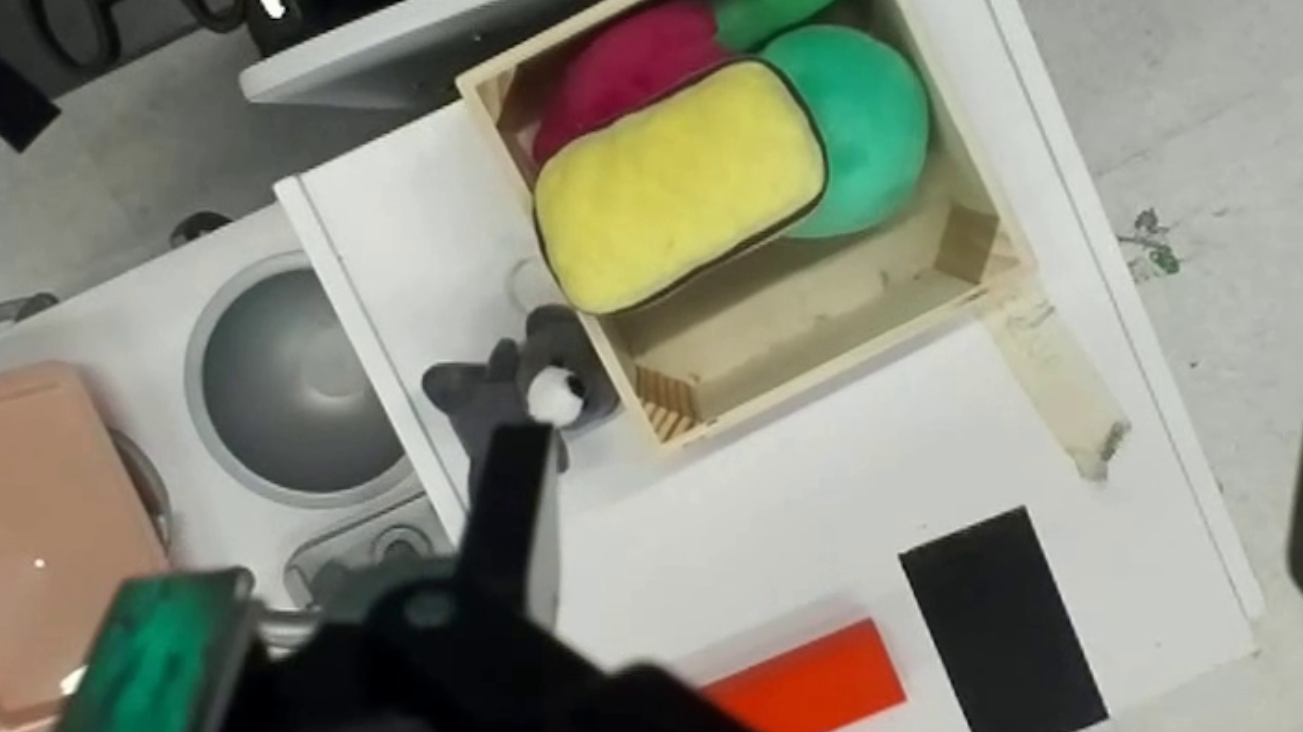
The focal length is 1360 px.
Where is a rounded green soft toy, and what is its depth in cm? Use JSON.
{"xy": [849, 73], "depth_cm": 39.6}
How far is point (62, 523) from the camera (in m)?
0.82
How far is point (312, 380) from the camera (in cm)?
84.9
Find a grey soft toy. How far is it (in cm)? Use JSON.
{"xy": [536, 384], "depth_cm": 43.3}
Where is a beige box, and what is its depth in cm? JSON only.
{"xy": [801, 310], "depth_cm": 46.5}
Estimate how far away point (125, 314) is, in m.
0.83
